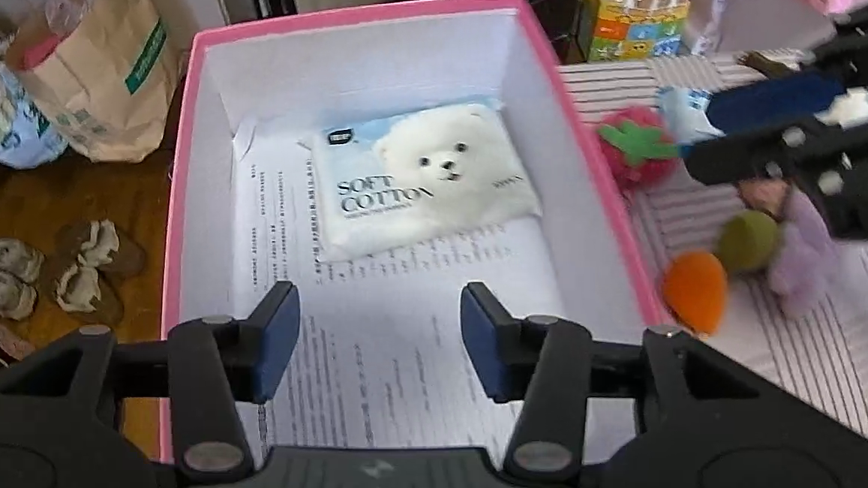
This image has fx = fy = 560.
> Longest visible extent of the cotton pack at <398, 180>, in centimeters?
About 12.8 cm
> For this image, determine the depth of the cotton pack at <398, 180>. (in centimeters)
About 34.4 cm
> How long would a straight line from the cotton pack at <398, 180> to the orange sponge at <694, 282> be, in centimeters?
About 18.9 cm
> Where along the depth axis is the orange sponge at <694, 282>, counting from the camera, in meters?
About 0.278 m
